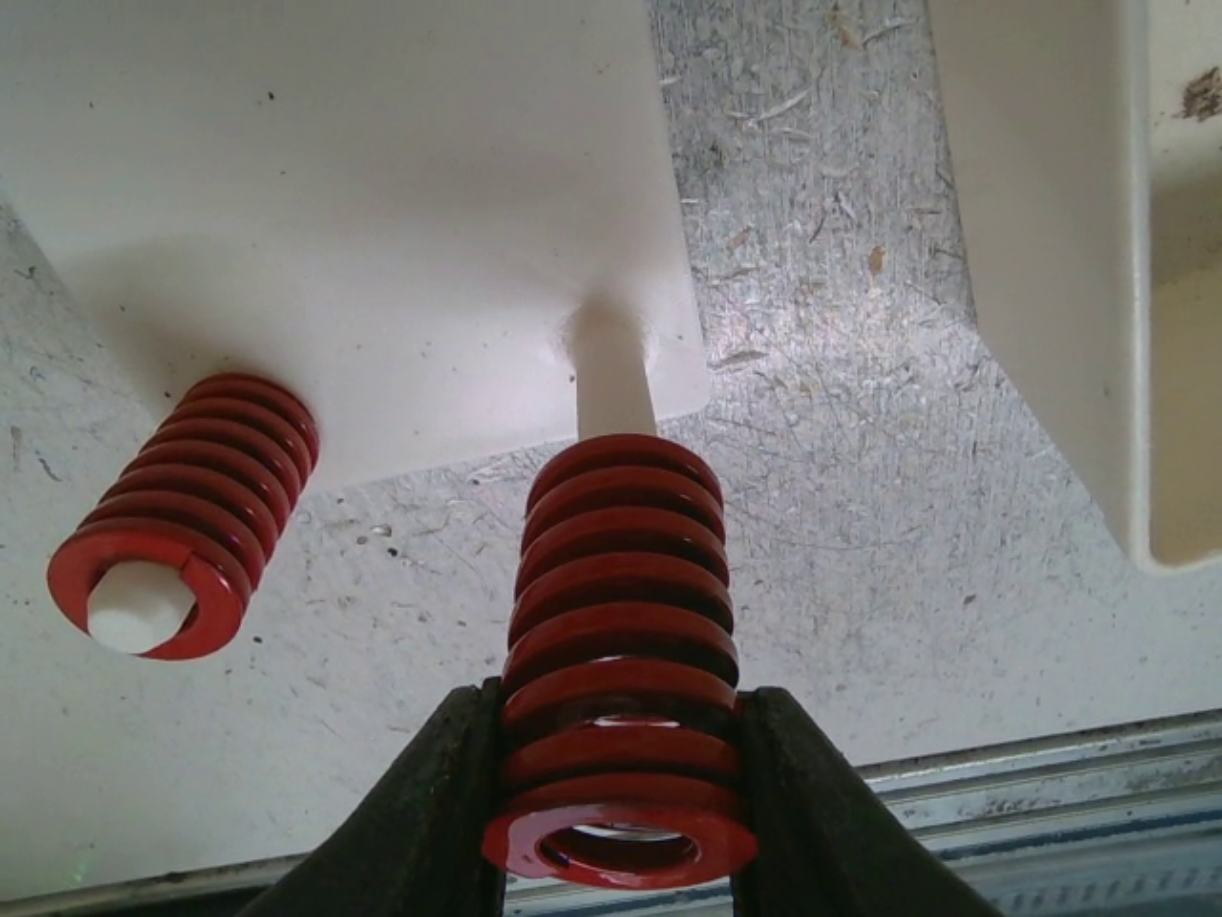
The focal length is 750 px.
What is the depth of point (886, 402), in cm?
18.5
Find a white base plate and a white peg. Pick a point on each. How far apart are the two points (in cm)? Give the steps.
White base plate: pixel (384, 213), depth ≈ 13.9 cm
White peg: pixel (611, 375), depth ≈ 14.1 cm
Gap in the image plane ≈ 5.2 cm
Depth gap = 14.1 - 13.9 = 0.2 cm
Total distance = √(gap in the image plane² + depth gap²) = √(5.2² + 0.2²) = 5.2 cm
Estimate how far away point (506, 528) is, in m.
0.201
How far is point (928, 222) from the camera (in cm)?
16.0
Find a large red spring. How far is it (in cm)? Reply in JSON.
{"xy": [615, 652], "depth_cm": 8.9}
